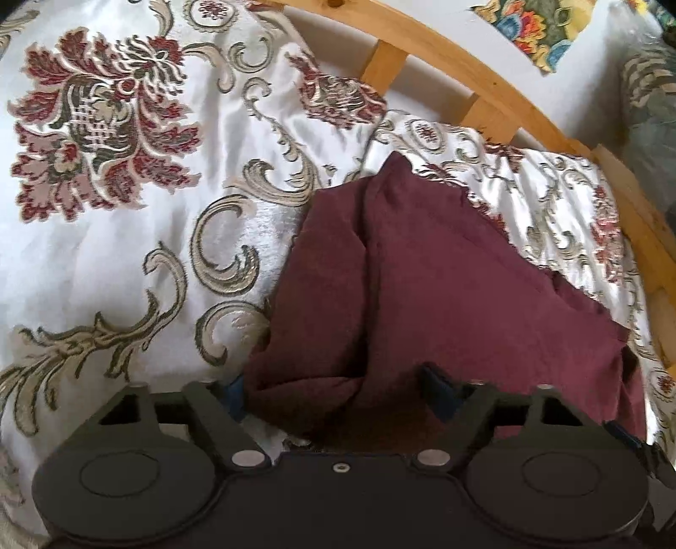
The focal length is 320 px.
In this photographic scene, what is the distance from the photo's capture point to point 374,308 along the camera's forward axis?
0.180 metres

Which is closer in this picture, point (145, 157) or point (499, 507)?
point (499, 507)

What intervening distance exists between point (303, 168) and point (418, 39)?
1.020 feet

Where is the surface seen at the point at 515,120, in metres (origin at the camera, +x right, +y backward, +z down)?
(0.322, -0.460, -0.321)

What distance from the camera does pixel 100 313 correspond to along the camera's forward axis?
0.401 ft

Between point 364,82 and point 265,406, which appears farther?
point 364,82

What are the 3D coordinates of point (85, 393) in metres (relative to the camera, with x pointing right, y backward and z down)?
(-0.114, -0.101, 0.045)

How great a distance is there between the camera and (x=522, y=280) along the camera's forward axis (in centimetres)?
29.9

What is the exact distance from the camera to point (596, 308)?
1.098 ft

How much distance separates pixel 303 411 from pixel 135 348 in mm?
88

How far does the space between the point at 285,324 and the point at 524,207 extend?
0.361m

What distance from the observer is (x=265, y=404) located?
138mm

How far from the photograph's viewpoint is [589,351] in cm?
28.4

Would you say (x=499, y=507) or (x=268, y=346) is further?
(x=268, y=346)

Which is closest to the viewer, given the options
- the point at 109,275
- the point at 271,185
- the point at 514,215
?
the point at 109,275

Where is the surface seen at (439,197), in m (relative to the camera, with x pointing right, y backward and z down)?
(0.092, -0.282, -0.090)

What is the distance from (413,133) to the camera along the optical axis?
15.03 inches

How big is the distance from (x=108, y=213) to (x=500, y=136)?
0.606 m

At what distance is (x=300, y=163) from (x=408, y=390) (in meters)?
0.207

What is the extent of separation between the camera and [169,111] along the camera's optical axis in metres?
0.187

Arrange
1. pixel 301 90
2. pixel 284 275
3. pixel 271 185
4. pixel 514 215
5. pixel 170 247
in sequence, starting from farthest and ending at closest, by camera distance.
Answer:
pixel 514 215 → pixel 301 90 → pixel 271 185 → pixel 284 275 → pixel 170 247

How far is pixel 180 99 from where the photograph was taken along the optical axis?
0.196 metres

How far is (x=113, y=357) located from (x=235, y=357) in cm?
6.5
